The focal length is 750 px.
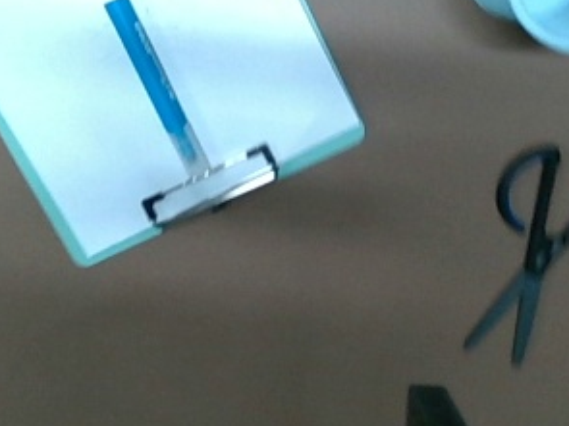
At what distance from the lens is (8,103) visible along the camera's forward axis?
48.4cm

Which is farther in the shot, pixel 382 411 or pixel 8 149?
pixel 382 411

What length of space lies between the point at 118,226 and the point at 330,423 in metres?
0.218

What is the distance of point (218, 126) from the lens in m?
0.493

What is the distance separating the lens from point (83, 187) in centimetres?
50.6

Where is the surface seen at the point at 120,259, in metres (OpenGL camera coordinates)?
(-0.116, -0.032, -0.528)

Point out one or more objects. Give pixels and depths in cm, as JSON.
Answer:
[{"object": "clip", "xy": [149, 79], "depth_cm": 46.7}]

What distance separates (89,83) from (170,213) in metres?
0.103

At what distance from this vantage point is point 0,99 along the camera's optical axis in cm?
48.3

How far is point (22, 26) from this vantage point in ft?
1.531

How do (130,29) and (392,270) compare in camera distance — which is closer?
(130,29)

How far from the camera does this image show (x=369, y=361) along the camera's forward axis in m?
0.561

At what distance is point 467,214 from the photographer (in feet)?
1.716

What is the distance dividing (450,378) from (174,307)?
0.683 feet

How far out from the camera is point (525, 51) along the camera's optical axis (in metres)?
0.484

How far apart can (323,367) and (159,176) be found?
0.186 metres

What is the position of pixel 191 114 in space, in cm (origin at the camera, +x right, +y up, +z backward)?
(-6.2, 6.5, -49.0)
